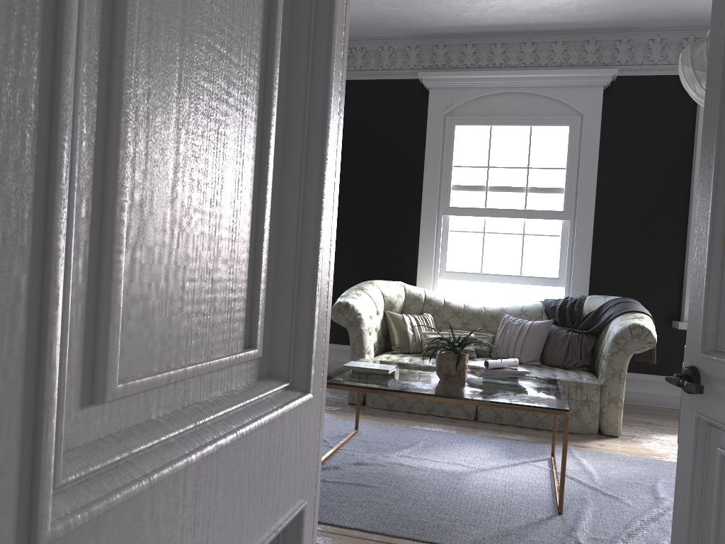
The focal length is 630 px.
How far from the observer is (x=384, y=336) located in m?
6.25

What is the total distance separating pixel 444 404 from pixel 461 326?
114 cm

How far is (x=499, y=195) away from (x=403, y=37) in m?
2.11

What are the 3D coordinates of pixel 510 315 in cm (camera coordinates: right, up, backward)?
(149, -31, -634)

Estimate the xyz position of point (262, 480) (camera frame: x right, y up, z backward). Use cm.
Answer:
(-12, -24, -77)

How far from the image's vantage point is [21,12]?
369 mm

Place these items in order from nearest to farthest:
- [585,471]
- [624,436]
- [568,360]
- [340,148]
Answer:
[340,148] → [585,471] → [624,436] → [568,360]

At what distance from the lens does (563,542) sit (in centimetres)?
294

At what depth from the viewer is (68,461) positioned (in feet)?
1.56

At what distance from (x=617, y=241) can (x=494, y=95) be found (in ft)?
6.77

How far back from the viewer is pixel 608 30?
658 centimetres

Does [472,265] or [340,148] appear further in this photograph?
[472,265]

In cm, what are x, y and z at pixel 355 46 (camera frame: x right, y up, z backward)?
(-9, 277, -732)

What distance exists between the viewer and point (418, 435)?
15.6 ft

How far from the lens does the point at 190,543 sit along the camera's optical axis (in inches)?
23.9

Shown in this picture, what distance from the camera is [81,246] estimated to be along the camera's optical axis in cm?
49

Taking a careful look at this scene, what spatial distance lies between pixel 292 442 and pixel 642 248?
21.5 feet

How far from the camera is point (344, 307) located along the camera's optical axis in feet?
18.8

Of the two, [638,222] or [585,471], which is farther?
[638,222]

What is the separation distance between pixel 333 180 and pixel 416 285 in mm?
6170

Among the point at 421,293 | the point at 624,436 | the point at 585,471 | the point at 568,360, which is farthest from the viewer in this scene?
the point at 421,293

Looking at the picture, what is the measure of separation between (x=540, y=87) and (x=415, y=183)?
168cm

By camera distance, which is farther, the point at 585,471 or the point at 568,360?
the point at 568,360
